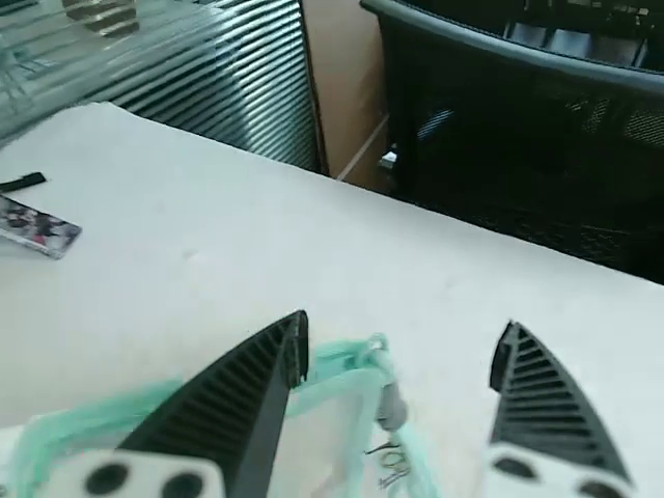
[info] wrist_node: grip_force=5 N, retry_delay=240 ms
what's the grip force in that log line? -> 5 N
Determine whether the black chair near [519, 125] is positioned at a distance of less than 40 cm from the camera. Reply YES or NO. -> NO
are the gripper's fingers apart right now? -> yes, there's a clear gap between the two fingers.
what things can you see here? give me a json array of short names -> ["table", "chair", "clear pouch with teal edging", "slatted blinds", "flat item with a printed picture", "gripper fingers"]
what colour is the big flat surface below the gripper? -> it's white.
